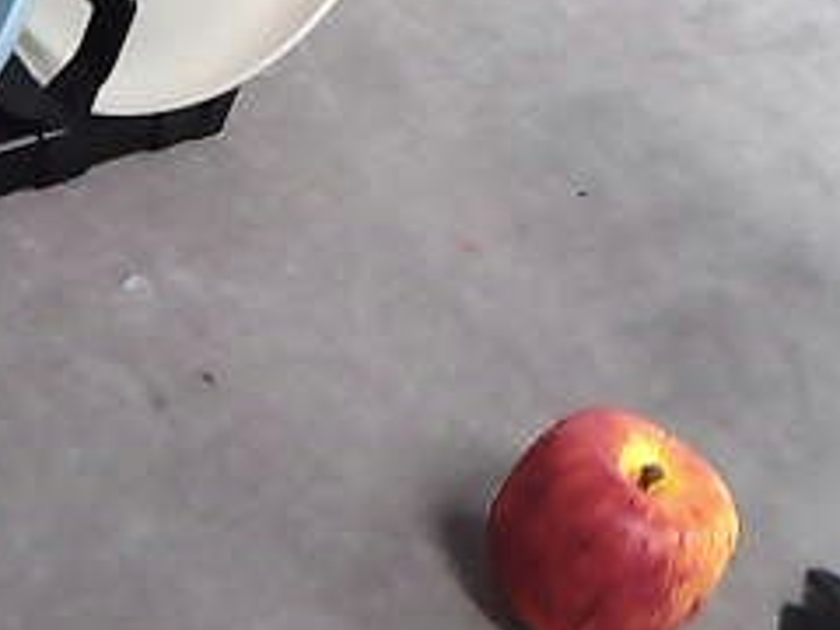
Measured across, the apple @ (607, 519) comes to 7.6 cm.
